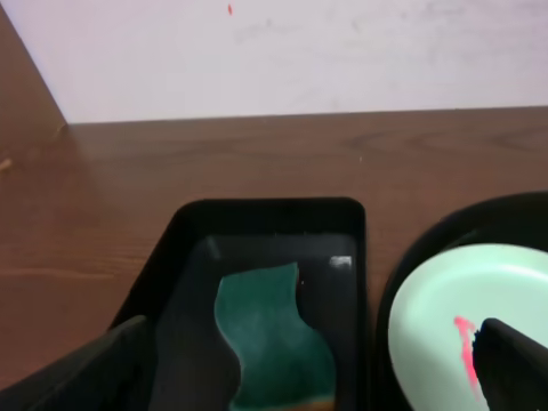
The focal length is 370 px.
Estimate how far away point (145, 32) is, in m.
0.537
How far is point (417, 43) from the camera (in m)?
0.521
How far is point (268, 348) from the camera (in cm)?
25.6
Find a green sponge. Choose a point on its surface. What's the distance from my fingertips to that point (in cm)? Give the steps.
Where the fingertips would meet: pixel (311, 337), depth ≈ 9.5 cm
Green sponge: pixel (273, 336), depth ≈ 26.2 cm
Ahead = object depth − fingertip depth = 26.2 − 9.5 = 16.7 cm
Right of the fingertips ≈ -2.9 cm
Down from the fingertips ≈ 5.8 cm
Total distance = √(ahead² + right² + down²) = √(16.7² + (-2.9)² + 5.8²) = 17.9 cm
